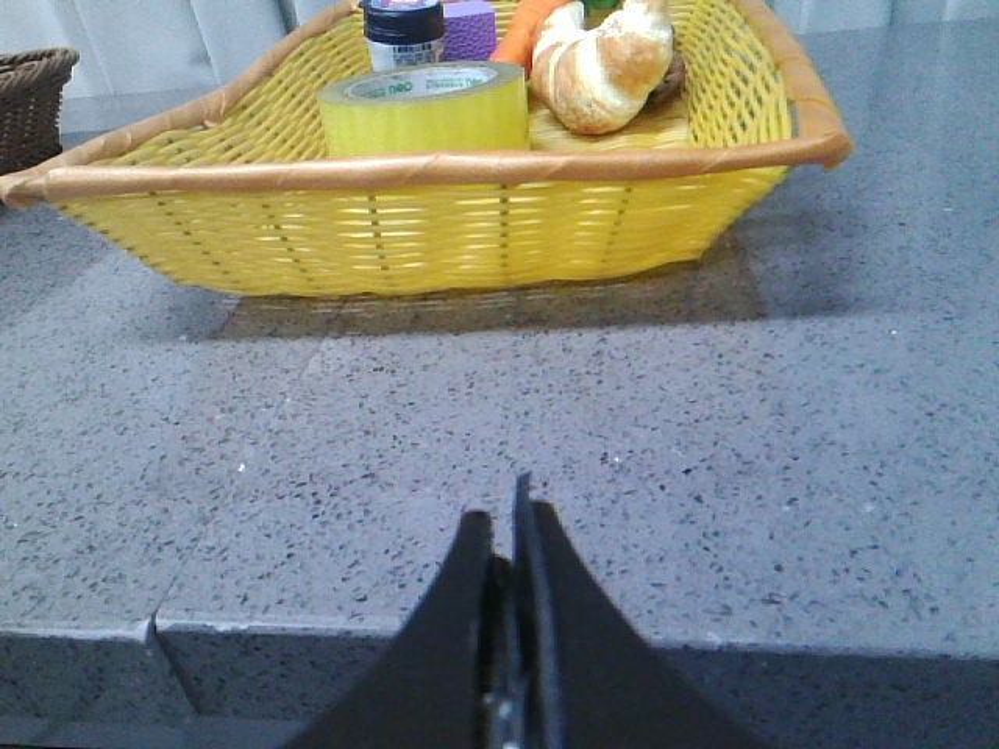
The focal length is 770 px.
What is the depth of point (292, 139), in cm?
45.3
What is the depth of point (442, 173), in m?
0.255
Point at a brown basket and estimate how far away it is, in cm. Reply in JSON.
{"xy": [33, 77], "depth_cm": 52.1}
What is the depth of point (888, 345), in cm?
26.2
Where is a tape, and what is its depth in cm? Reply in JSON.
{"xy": [442, 105], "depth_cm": 36.8}
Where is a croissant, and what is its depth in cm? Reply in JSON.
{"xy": [595, 77], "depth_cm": 44.1}
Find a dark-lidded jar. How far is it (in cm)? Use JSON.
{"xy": [403, 30], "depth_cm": 44.5}
